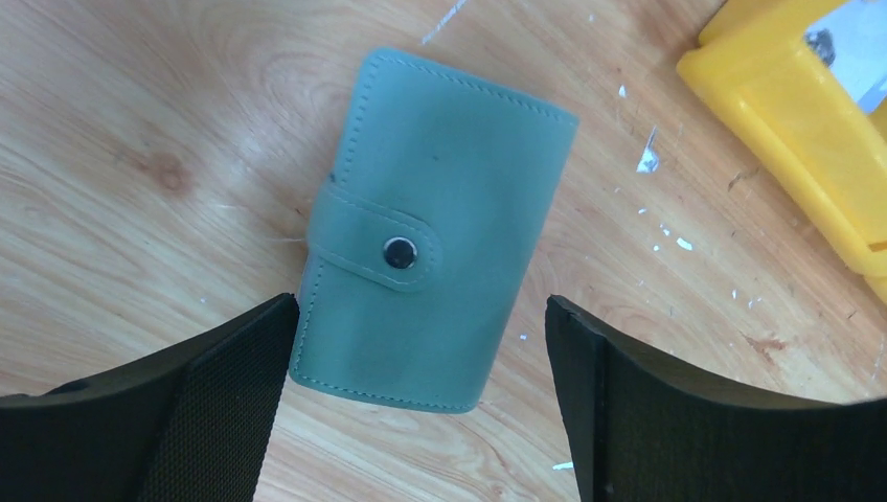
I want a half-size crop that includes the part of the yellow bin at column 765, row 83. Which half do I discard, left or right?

left

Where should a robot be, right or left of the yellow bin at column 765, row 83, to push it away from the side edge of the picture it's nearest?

right

